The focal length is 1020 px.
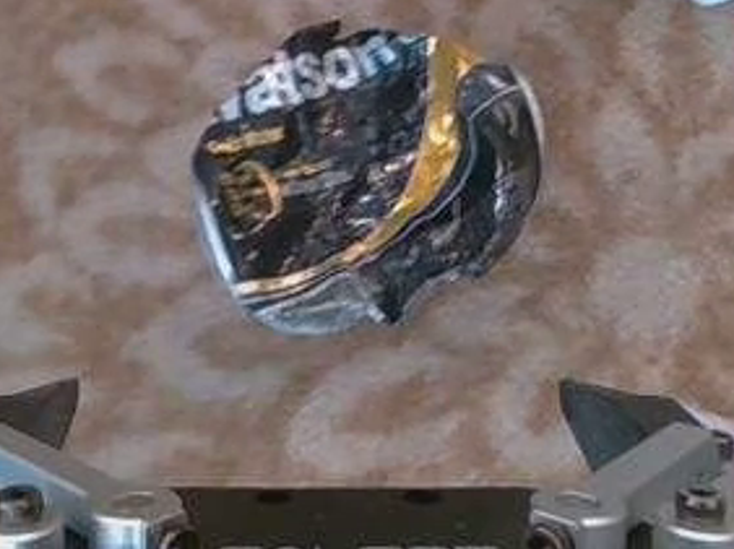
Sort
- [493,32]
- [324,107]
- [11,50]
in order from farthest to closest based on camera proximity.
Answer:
1. [11,50]
2. [493,32]
3. [324,107]

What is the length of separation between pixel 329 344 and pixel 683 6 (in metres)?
0.154

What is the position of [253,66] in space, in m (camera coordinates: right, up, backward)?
(-0.040, 0.073, -0.351)

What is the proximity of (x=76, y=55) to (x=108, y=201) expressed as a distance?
63 mm

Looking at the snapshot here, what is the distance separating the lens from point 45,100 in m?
0.366

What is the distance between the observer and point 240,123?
0.290 metres

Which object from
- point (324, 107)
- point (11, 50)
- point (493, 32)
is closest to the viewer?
point (324, 107)

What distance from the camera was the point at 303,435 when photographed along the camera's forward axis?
0.311 m

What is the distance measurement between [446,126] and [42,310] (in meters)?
0.155

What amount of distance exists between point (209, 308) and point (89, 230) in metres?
0.055

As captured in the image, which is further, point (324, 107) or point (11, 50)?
point (11, 50)

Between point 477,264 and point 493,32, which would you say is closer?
point 477,264

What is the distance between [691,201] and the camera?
0.306m

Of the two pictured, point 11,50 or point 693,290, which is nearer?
point 693,290

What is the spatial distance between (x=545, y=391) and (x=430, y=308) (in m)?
0.042

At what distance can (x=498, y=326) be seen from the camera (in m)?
0.308

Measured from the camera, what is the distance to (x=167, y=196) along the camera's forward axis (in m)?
0.343

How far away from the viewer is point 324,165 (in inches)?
11.16

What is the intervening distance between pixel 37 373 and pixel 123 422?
0.115 ft

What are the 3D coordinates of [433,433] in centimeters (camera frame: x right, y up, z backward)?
(1.8, -4.5, -30.4)

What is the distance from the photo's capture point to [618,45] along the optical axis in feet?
1.065

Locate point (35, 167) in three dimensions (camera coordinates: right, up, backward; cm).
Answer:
(-12.0, 3.8, -35.9)

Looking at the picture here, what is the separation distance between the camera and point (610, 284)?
1.000 feet
